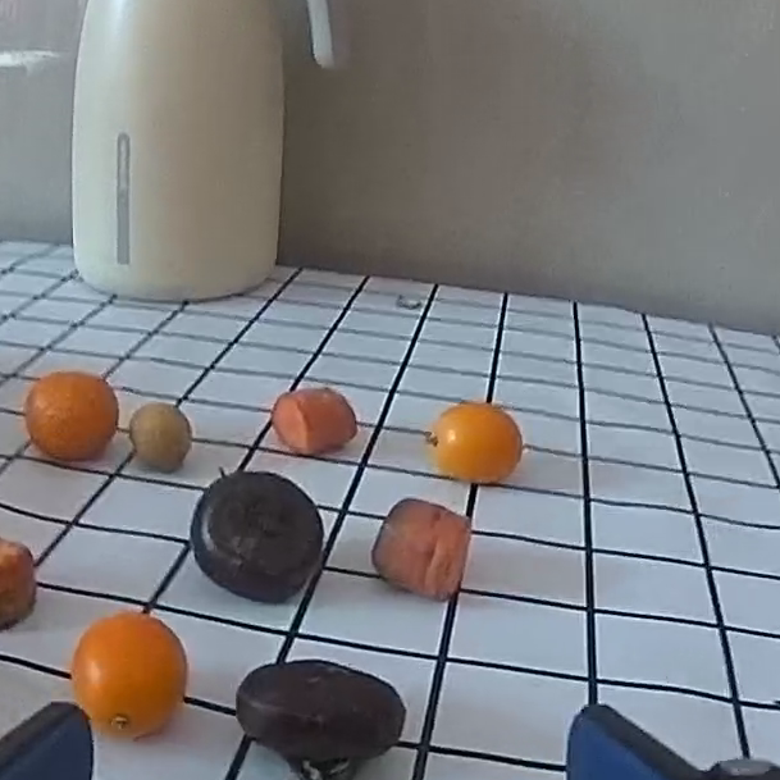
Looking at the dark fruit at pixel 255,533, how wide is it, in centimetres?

roughly 4.4 cm

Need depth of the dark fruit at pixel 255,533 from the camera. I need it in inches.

roughly 11.9 in

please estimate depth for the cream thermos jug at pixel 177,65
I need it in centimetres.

roughly 50.0 cm

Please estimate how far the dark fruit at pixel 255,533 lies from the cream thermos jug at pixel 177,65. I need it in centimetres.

roughly 33.0 cm

